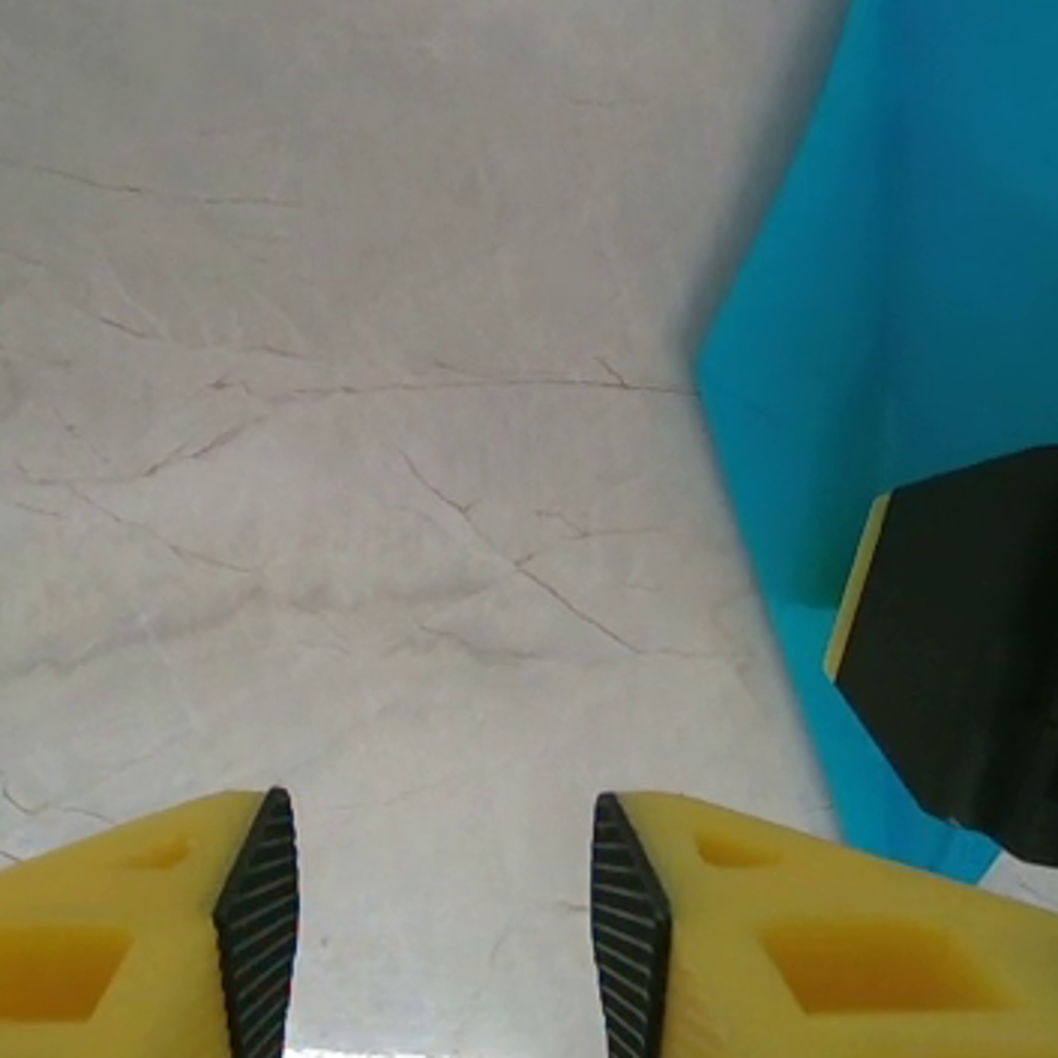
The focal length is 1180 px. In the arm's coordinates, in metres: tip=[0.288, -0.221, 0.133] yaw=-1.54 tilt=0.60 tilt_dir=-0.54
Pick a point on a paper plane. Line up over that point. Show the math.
Paper plane: at (1005, 259)
Spot straight below the gripper: (206, 640)
Gap right in the picture ≈ 0.165 m
Gap up in the picture ≈ 0.071 m
Picture right, in the arm's axes = (cos(yaw), sin(yaw)) = (cos(-1.54), sin(-1.54)) = (0.031, -1.000)
Picture up, in the arm's axes = (-sin(yaw), cos(yaw)) = (1.000, 0.031)
Move = gap right × picture right + gap up × picture up = 0.165 × (0.031, -1.000) + 0.071 × (1.000, 0.031) = (0.076, -0.163) m
Goal = tip + move = (0.288, -0.221) + (0.076, -0.163) = (0.364, -0.384) m
Distance to move = √(0.076² + (-0.163)²) = 0.180 m
Already lined up (within 0.02 m)? 0.180 ≥ 0.02, so no
